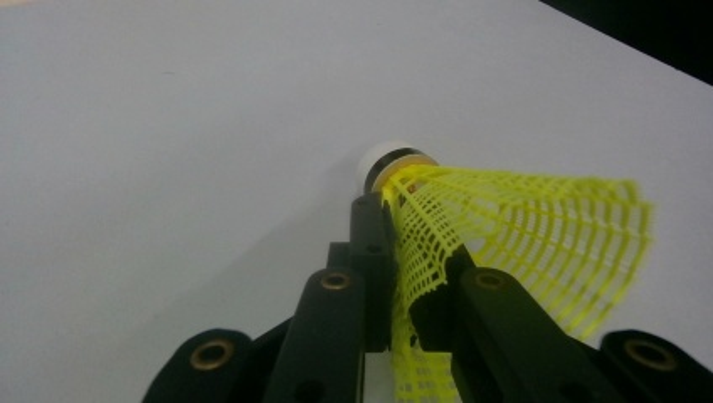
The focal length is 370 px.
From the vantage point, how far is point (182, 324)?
0.10m

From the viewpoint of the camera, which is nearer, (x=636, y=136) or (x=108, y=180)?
(x=108, y=180)

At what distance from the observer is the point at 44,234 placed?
0.11m

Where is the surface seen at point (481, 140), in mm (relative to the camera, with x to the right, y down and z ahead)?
(59, -30, 174)

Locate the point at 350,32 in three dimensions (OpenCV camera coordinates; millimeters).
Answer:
(-4, -98, 210)

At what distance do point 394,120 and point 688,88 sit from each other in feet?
0.71

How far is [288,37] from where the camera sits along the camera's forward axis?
0.644 feet

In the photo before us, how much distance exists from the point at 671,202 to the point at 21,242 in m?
0.26

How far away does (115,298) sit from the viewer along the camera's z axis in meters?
0.10

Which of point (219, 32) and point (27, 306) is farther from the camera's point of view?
point (219, 32)

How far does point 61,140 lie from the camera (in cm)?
13.1

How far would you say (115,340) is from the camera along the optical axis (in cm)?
9.7

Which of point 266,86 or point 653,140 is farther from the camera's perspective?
point 653,140

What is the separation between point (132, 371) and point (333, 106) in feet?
0.41

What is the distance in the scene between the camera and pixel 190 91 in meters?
0.16

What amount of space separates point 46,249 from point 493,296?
4.90 inches

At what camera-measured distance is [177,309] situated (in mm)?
105

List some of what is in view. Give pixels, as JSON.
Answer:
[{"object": "shuttlecock", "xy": [537, 234]}]
